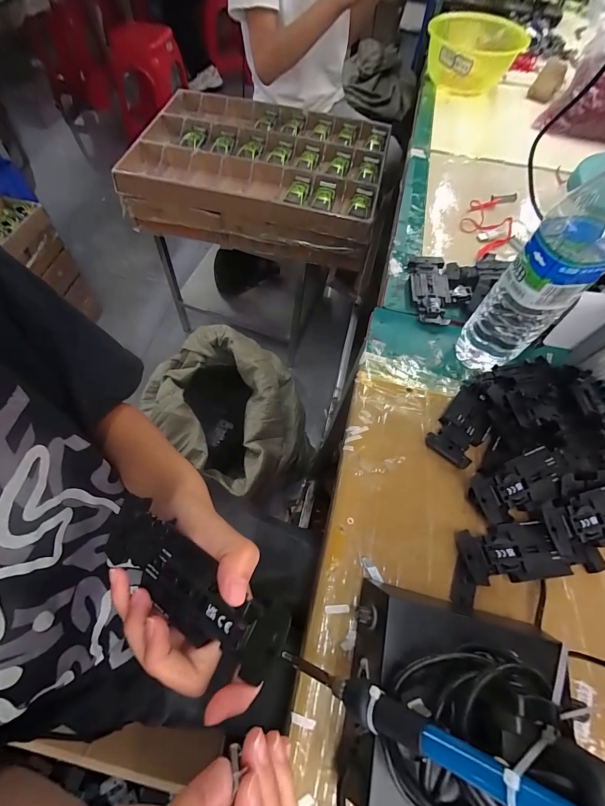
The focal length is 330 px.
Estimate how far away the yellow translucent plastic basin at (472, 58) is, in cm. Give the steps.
Edges: (427, 47), (528, 47)
Real span: about 20.9 cm
Apparent span = 528 - 427 = 101 px
Depth = focal length * real span / apparent span = 330 * 20.9 / 101 = 68.3 cm
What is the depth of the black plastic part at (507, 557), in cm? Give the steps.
Edges: (456, 535), (571, 573)
Real span: about 10.9 cm
Apparent span = sqrt((571 - 456)^2 + (573 - 535)^2) = 121 px
Depth = focal length * real span / apparent span = 330 * 10.9 / 121 = 29.7 cm
